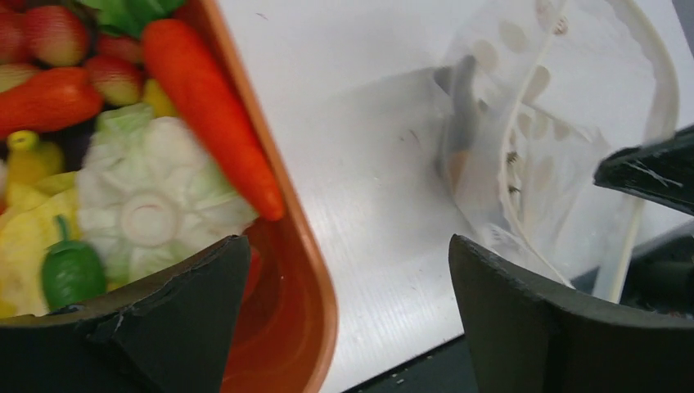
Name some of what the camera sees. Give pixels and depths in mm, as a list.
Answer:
- small green pepper (72, 271): 207 mm
- carrot (215, 115): 209 mm

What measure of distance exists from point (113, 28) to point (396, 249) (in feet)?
1.047

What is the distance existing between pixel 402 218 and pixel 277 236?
151 mm

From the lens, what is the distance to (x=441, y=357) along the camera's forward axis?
1.288ft

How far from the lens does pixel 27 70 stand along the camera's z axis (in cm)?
24.6

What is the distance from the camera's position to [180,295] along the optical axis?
0.090 meters

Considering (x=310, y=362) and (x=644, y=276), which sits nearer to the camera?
(x=310, y=362)

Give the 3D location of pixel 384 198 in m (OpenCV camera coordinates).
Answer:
(0.039, 0.000, 0.397)

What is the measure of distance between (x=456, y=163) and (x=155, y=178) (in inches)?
12.09

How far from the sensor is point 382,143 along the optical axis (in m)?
0.403

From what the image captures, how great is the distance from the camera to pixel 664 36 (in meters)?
0.512

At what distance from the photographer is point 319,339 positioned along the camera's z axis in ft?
0.675

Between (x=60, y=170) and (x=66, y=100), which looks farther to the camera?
(x=60, y=170)

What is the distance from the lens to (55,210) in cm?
22.4

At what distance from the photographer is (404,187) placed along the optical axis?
15.88 inches

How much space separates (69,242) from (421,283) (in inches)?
12.59

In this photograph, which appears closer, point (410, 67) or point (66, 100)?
point (66, 100)

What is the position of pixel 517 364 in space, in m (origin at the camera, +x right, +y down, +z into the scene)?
(0.042, 0.041, 0.086)
